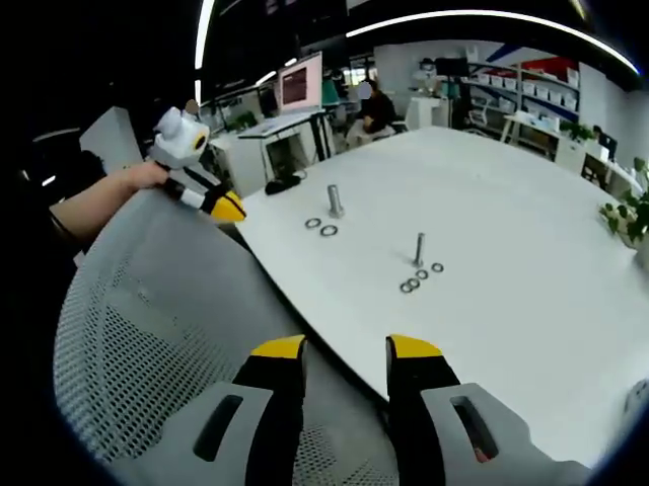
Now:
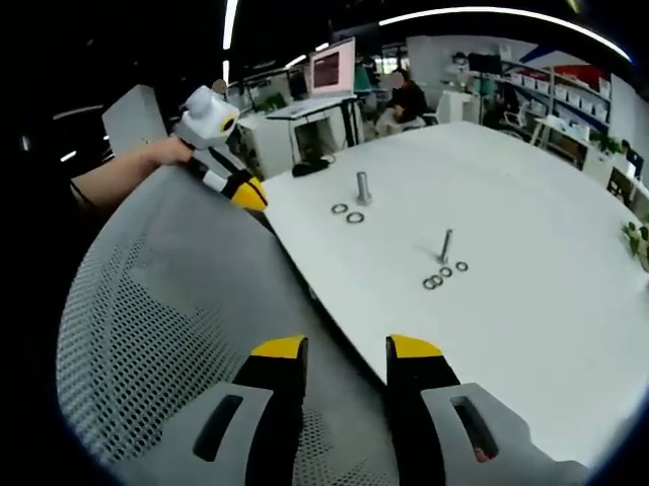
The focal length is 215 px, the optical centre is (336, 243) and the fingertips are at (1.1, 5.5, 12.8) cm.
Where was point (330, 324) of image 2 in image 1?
[315, 339]
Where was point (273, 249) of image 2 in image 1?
[252, 269]
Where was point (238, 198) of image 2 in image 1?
[217, 213]
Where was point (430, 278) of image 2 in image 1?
[407, 282]
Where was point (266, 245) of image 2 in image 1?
[245, 265]
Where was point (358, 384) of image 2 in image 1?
[351, 394]
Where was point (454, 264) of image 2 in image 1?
[430, 266]
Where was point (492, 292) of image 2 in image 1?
[471, 289]
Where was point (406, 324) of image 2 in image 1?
[391, 328]
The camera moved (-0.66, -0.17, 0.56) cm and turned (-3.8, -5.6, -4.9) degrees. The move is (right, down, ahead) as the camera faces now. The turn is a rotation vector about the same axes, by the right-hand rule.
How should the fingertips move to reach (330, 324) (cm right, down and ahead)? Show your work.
Same point in image 1: (315, 339)
Lens distortion: small
Without the rotation = (315, 339) rotated by (3.8, 5.6, 4.9) degrees = (329, 321)
Parallax in y = 321 - 324 = -3 px, too small to triangulate
Estimated depth ≈ 27.7 cm
Right of the camera ≈ -0.9 cm
Down from the camera ≈ 11.0 cm
From the fingertips = (right, down, depth) - fingertips = (-0.9, 11.0, 27.7) - (1.1, 5.5, 12.8) = (-2.0, 5.5, 14.9) cm
If I closed now, would that point be between the fingertips? no
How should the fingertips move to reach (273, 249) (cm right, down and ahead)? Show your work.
Same point in image 1: (252, 269)
Lens distortion: small
Without the rotation = (252, 269) rotated by (3.8, 5.6, 4.9) degrees = (274, 248)
Parallax in x = 274 - 273 = 1 px, too small to triangulate
Estimated depth ≈ 36.2 cm
Right of the camera ≈ -11.0 cm
Down from the camera ≈ 1.0 cm
From the fingertips = (right, down, depth) - fingertips = (-11.0, 1.0, 36.2) - (1.1, 5.5, 12.8) = (-12.1, -4.5, 23.4) cm
If I closed now, would that point be between the fingertips? no
